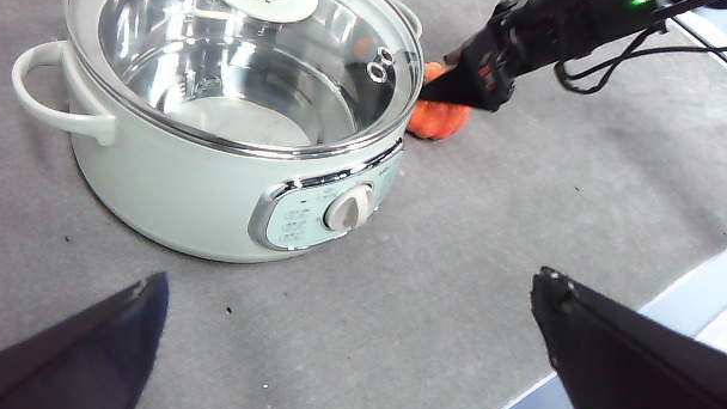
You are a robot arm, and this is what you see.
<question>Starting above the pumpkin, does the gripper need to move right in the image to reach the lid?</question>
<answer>no</answer>
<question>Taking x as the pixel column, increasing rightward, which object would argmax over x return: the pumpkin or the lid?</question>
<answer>the pumpkin</answer>
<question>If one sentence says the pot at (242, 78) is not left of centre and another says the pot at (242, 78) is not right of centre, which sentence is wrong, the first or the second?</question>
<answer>the first</answer>
